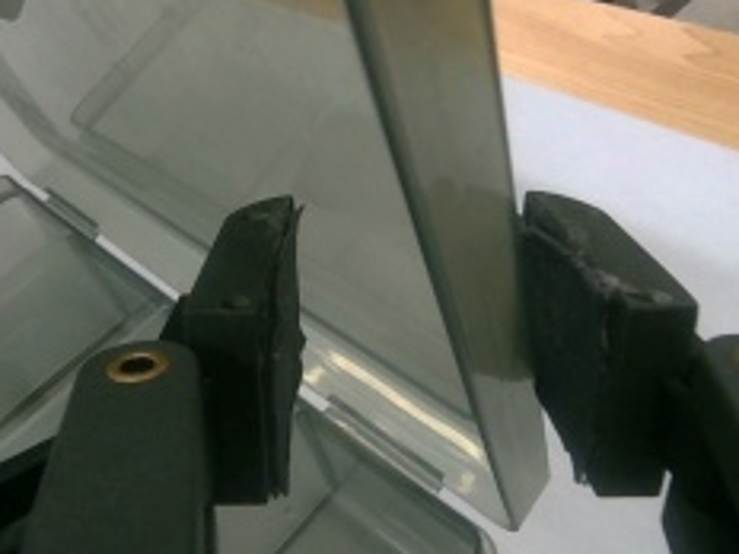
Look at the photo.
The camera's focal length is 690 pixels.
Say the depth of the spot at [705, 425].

The spot at [705, 425] sits about 7.1 centimetres away.

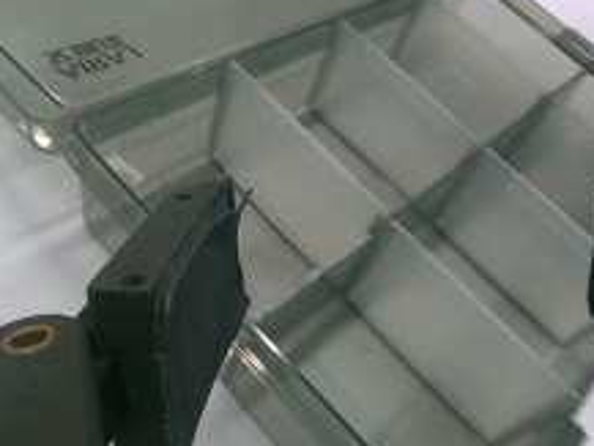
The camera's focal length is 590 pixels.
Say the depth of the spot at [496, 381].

The spot at [496, 381] sits about 15.1 centimetres away.

